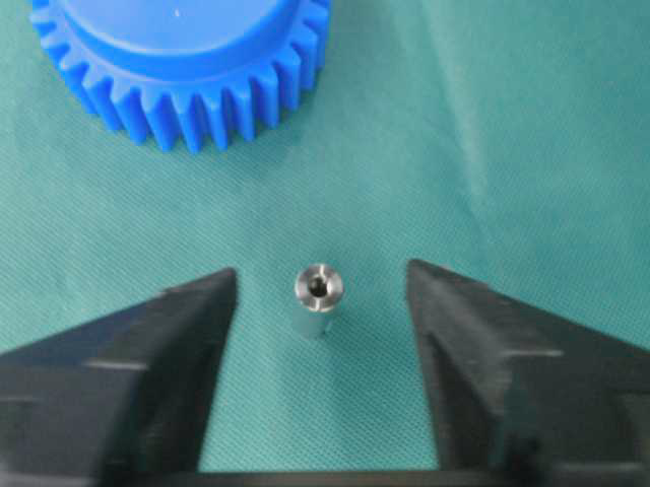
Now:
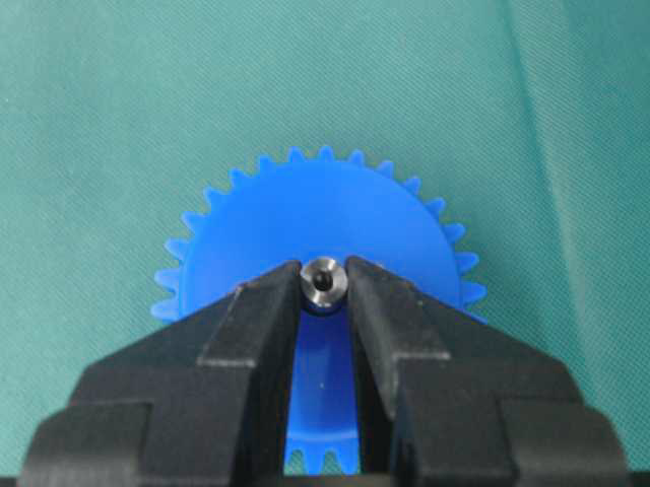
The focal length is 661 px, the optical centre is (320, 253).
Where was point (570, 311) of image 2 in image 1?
[425, 31]
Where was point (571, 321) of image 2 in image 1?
[427, 38]
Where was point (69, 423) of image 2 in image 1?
on the gripper
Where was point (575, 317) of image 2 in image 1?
[430, 35]
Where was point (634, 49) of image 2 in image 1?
out of view
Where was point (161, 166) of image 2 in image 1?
out of view
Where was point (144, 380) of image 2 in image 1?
on the gripper
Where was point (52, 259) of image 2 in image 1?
out of view
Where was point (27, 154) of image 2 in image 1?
out of view
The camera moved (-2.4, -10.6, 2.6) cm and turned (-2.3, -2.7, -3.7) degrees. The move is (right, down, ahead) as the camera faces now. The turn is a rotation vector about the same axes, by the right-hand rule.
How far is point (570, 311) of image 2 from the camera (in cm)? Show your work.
In image 1: (425, 31)
Lens distortion: small
Corrected for the turn = (425, 31) rotated by (2.3, 2.7, 3.7) degrees = (474, 7)
Parallax in y = 7 - 311 = -304 px
Pixels from centre = 7 - 253 = -246 px
Depth = (focal length * move down - pixels from centre * move ahead) / parallax = (661 * (-10.6) - (-246) * 2.6) / (-304) = (-7006.6 - (-639.6)) / (-304) = -6367 / (-304) = 20.9 cm
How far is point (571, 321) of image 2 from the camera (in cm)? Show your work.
In image 1: (427, 38)
Lens distortion: small
Corrected for the turn = (427, 38) rotated by (2.3, 2.7, 3.7) degrees = (476, 15)
Parallax in y = 15 - 321 = -306 px
Pixels from centre = 15 - 253 = -238 px
Depth = (focal length * move down - pixels from centre * move ahead) / parallax = (661 * (-10.6) - (-238) * 2.6) / (-306) = (-7006.6 - (-618.8)) / (-306) = -6387.8 / (-306) = 20.9 cm
